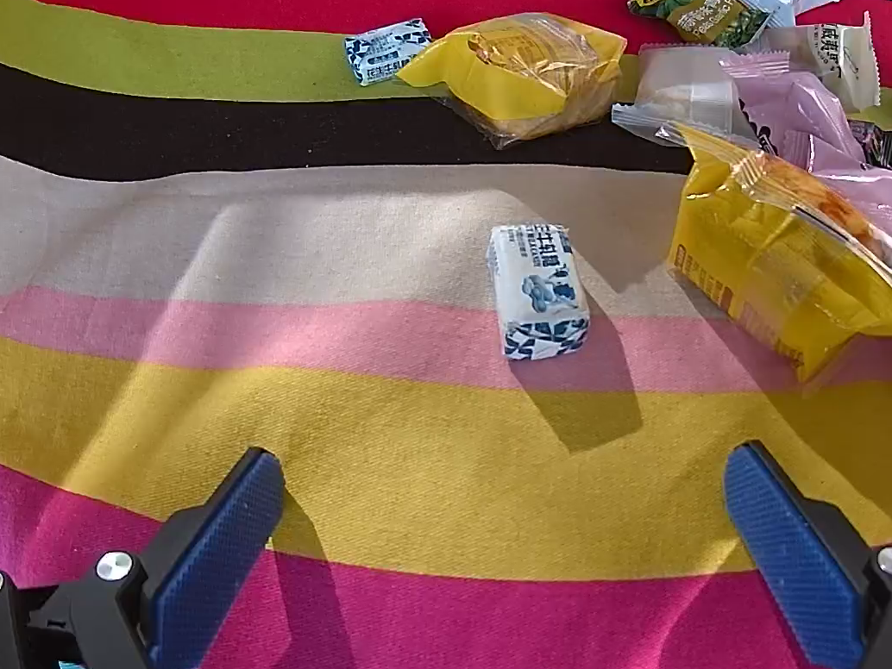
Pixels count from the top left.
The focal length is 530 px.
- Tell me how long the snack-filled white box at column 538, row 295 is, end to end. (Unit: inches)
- 1.3 inches.
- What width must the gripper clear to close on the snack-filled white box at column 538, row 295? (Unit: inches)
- 0.8 inches.
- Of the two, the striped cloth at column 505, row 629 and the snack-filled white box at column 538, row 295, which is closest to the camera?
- The striped cloth.
